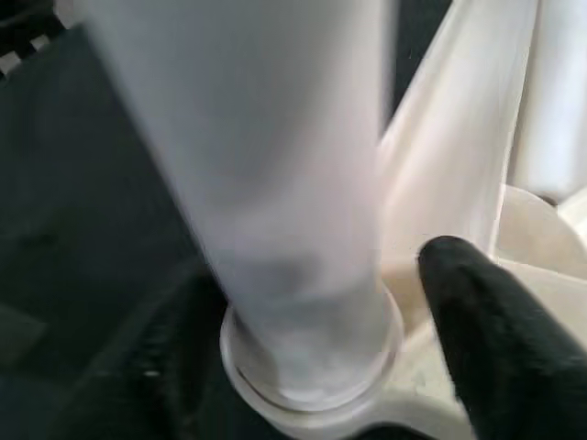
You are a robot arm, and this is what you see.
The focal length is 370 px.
A string stretched from pixel (302, 123) to pixel (171, 296) would measure 47 millimetres.
In the real scene, pixel (249, 321) and pixel (373, 399) are separated by 32 millimetres, point to point.
Along the depth axis, pixel (133, 340) lies beyond pixel (322, 60) by 21 millimetres.
